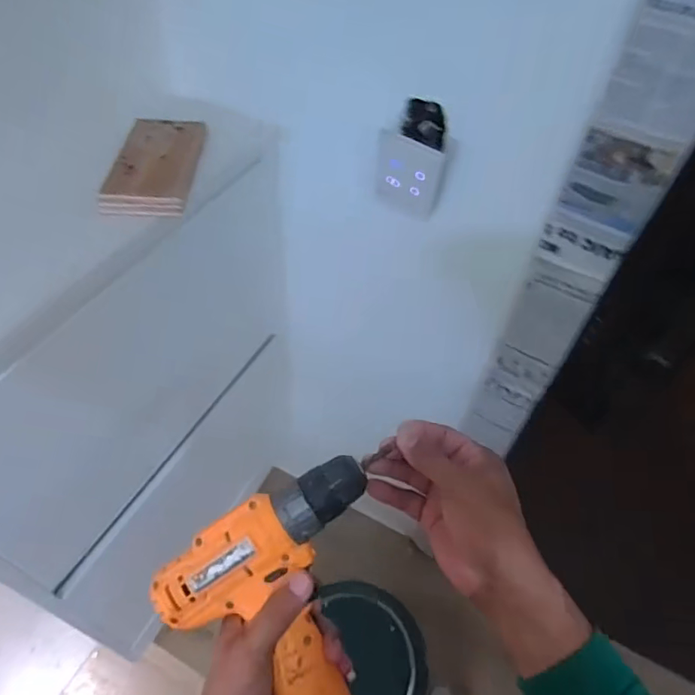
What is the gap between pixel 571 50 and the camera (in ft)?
2.321

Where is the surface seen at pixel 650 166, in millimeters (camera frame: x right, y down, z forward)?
(310, -185, 529)

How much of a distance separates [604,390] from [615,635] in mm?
854

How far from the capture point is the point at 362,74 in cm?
79.7

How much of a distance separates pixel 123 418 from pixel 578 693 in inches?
25.17

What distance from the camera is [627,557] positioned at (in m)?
1.791

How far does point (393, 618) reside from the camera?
1.068m

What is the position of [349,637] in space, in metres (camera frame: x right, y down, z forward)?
(0.004, 0.598, 1.065)

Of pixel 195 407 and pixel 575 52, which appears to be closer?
pixel 575 52

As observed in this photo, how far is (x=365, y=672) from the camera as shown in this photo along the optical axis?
1.032 m

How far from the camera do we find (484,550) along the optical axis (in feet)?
1.189

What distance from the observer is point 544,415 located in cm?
203.3

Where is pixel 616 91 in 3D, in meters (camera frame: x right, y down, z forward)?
(0.263, -0.250, 0.504)

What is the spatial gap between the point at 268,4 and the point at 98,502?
0.755 meters

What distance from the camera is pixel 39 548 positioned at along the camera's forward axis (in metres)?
0.668

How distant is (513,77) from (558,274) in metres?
0.317

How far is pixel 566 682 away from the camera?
34.4cm

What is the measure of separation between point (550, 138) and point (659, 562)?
155.5 centimetres

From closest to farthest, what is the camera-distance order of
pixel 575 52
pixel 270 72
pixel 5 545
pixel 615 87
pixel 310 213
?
pixel 615 87
pixel 5 545
pixel 575 52
pixel 270 72
pixel 310 213

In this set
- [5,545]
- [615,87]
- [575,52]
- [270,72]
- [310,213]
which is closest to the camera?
[615,87]

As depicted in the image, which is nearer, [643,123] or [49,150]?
[643,123]

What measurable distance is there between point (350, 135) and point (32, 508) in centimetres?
69.5

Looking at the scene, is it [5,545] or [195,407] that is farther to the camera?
[195,407]
